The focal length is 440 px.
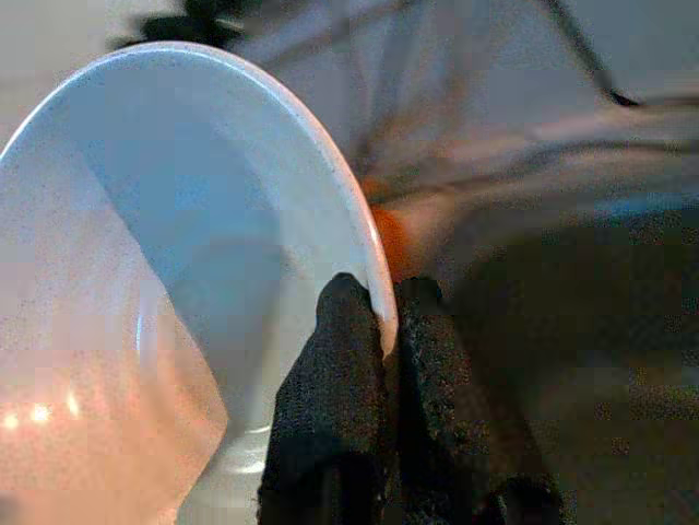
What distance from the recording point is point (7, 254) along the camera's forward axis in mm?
142

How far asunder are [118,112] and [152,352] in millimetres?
83

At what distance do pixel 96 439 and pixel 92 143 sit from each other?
0.324 ft

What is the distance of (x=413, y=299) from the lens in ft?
0.26

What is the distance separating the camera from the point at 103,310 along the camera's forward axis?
156 mm

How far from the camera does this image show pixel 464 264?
338 millimetres

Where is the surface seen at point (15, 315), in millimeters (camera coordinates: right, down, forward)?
(-114, 20, 147)

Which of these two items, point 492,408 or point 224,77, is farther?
point 224,77

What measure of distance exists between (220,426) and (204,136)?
0.09m

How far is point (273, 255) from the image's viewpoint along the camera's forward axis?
0.13 m

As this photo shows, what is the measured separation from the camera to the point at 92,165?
0.14m

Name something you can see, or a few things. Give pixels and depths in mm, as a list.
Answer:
- white bowl (164, 251): 151 mm

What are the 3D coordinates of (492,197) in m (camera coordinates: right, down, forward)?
(0.132, -0.056, 0.401)

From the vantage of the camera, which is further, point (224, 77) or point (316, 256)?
point (316, 256)

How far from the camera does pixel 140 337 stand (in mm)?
157

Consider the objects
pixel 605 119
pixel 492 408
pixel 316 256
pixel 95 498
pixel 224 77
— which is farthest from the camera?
pixel 605 119

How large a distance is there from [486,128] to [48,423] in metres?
0.40

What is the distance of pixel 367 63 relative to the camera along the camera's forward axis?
0.42m
